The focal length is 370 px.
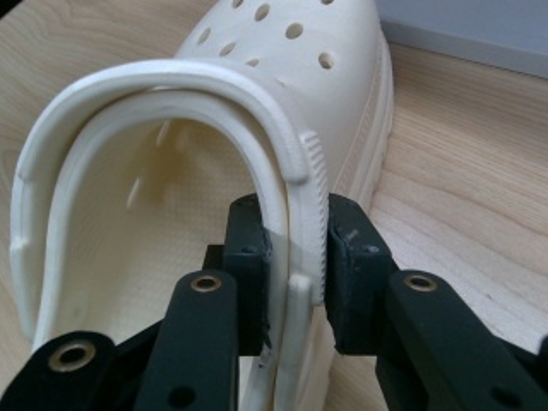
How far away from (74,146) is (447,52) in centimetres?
18.2

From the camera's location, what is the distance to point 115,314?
15.5 cm

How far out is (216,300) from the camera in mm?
66

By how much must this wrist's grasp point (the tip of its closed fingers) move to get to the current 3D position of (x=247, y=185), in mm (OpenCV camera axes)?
(-17, -15, 58)

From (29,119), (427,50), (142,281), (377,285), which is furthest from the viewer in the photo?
(29,119)

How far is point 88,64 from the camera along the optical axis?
0.909ft

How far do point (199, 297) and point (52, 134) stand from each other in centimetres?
5.7

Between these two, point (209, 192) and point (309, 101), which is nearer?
point (309, 101)

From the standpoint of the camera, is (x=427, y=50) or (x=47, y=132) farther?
(x=427, y=50)

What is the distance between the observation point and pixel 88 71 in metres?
0.27

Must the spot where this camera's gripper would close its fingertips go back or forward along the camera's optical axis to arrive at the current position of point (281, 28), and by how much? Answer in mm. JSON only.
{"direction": "forward", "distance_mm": 19}

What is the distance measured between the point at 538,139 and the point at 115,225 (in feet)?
0.59

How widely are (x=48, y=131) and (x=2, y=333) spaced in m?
0.16

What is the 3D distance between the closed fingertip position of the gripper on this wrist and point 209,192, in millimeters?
67

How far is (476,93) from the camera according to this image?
180 mm

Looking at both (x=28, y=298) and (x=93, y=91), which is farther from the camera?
(x=28, y=298)

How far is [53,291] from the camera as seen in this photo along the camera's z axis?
10.8 cm

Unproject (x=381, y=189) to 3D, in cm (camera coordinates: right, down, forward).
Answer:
(4.8, -0.7, 17.0)

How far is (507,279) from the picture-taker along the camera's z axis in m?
0.14

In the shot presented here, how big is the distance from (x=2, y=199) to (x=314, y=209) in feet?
0.78

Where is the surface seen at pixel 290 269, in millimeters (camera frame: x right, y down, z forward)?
(4, 15, 85)

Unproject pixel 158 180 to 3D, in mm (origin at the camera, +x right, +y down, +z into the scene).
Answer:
(-51, -11, 161)

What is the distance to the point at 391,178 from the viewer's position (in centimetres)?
17.1

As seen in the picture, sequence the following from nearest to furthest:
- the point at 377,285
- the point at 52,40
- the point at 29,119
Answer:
the point at 377,285
the point at 29,119
the point at 52,40

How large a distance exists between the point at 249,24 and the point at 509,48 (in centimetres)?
12.2

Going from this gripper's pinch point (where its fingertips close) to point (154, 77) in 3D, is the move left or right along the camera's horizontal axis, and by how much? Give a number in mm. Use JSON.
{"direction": "left", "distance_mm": 32}

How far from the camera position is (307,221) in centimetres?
8.3
